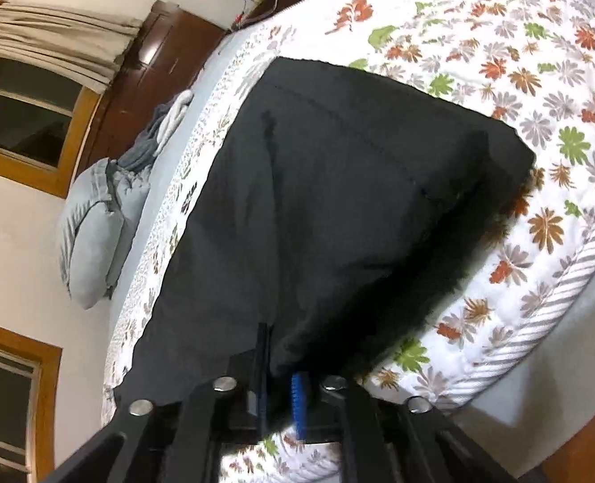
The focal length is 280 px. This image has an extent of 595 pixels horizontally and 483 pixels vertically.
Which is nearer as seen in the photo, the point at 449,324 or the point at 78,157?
the point at 449,324

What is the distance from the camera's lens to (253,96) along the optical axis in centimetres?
18.1

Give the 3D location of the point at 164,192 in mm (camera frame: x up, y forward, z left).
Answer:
(171, 833, 446)

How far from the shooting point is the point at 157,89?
1472mm

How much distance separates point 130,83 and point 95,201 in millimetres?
993

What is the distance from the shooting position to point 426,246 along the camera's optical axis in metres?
0.09

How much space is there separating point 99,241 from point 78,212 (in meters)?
0.20

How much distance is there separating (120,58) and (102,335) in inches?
81.36

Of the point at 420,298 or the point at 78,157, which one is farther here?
the point at 78,157

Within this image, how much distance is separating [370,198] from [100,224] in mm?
1373

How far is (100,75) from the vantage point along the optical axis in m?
1.21

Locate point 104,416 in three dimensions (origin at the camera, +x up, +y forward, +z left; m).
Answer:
(-0.729, 0.751, 0.803)

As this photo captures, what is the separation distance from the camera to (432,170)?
0.232ft

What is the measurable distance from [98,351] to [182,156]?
5.793ft

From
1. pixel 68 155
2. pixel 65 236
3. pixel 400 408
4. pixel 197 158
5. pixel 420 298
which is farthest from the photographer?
pixel 68 155

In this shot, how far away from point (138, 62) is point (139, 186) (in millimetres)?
998

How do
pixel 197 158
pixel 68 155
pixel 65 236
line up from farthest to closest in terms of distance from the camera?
1. pixel 68 155
2. pixel 65 236
3. pixel 197 158

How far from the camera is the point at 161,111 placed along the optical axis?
4.037ft

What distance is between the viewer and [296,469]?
0.10m

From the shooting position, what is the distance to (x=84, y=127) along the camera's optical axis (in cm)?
147.5

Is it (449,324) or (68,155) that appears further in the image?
(68,155)

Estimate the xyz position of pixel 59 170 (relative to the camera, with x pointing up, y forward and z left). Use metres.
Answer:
(0.647, 1.572, 1.974)

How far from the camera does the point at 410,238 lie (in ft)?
0.25
